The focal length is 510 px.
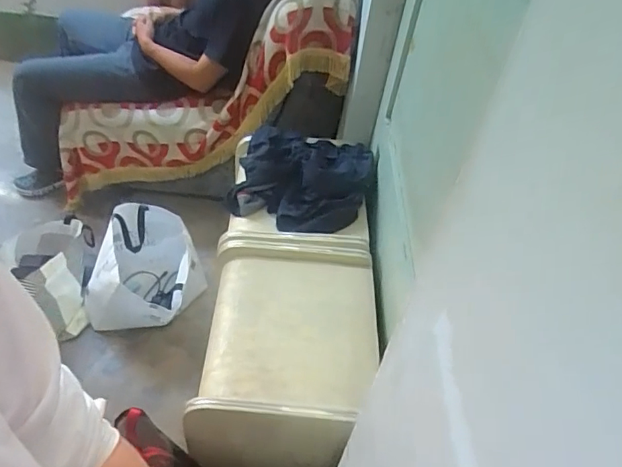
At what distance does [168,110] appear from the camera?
1.729m

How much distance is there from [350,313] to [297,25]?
0.852 meters

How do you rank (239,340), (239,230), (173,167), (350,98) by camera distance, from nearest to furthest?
(239,340)
(239,230)
(350,98)
(173,167)

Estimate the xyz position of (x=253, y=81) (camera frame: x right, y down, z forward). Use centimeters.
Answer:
(-18.7, -48.6, 163.6)

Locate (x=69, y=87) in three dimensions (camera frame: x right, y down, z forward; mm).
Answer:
(-845, -507, 1729)

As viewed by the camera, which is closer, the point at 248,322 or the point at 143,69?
the point at 248,322

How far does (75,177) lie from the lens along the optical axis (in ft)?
6.060

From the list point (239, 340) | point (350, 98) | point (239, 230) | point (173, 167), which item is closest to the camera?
point (239, 340)

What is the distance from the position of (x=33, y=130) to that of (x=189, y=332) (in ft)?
3.062

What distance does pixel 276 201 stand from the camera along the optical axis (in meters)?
1.348

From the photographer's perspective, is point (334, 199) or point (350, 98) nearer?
point (334, 199)

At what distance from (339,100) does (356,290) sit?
0.711 metres

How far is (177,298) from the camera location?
1520 mm

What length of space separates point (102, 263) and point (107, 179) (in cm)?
60.5

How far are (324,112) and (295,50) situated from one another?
0.220m

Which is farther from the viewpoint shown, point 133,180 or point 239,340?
point 133,180

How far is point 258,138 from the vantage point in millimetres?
1539

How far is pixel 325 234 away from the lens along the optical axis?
130.5cm

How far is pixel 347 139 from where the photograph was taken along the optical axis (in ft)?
5.326

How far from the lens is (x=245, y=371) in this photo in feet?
3.334

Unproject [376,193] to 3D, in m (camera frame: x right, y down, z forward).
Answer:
(0.168, -0.104, 1.347)

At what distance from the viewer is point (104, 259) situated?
1.454m

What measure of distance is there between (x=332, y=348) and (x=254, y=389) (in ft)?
0.604
